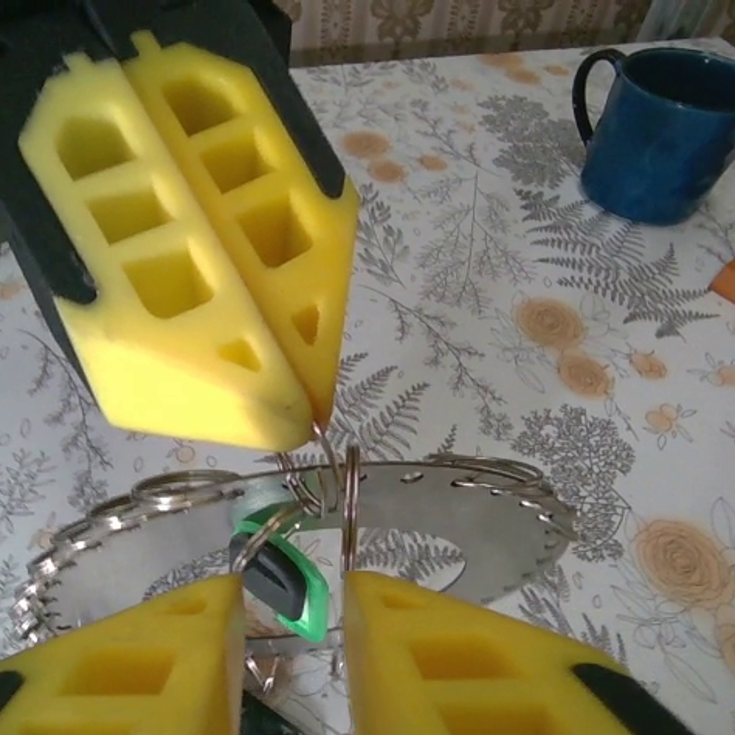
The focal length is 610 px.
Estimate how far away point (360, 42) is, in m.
0.642
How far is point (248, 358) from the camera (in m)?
0.088
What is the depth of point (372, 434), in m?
0.304
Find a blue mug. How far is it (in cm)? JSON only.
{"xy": [683, 109], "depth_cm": 35.1}
